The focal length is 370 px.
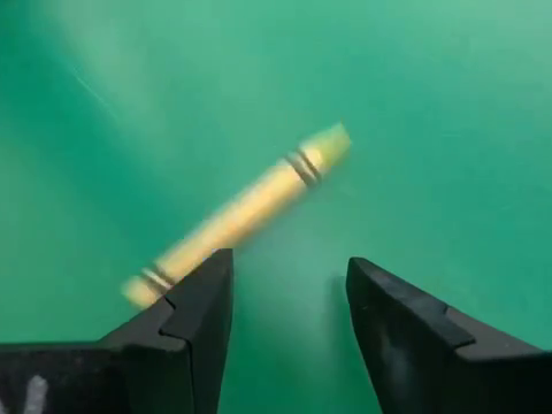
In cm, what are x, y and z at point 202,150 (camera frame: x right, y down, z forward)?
(-2.8, -2.2, 14.3)

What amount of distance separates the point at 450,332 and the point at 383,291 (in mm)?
22

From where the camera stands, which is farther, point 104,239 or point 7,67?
point 7,67

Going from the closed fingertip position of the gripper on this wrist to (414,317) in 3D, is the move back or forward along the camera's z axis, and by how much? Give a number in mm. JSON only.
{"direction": "back", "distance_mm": 37}

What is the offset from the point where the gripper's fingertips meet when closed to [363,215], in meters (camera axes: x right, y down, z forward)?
(0.025, -0.016, 0.026)

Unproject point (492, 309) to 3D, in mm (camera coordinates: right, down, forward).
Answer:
(70, 33, 122)

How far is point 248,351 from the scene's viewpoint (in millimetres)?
117

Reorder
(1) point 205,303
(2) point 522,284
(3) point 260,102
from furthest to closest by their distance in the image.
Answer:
(3) point 260,102 > (2) point 522,284 > (1) point 205,303

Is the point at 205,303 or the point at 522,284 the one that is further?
the point at 522,284

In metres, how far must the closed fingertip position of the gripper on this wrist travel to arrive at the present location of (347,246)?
0.03

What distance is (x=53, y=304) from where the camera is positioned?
12.4 centimetres

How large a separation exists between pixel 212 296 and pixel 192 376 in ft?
0.06

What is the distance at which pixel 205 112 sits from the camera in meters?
0.15

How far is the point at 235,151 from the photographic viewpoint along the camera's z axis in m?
0.14

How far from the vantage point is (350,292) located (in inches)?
4.38

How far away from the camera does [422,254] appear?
130 millimetres

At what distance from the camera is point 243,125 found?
14.6cm

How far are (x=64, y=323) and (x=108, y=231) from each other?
0.110ft

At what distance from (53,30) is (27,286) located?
11.1cm

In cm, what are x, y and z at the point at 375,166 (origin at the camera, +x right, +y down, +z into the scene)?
(3.7, -1.5, 14.0)

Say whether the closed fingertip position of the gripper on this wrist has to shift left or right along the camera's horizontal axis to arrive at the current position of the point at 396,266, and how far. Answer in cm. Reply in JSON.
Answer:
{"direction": "right", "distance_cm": 3.5}

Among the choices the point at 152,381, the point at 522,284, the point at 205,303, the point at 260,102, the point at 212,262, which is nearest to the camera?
the point at 152,381

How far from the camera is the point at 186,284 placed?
3.24 inches

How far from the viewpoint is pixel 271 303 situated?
12.3 centimetres

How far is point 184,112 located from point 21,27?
88mm

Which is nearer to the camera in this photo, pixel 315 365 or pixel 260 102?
pixel 315 365

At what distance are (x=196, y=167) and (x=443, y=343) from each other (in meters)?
0.10
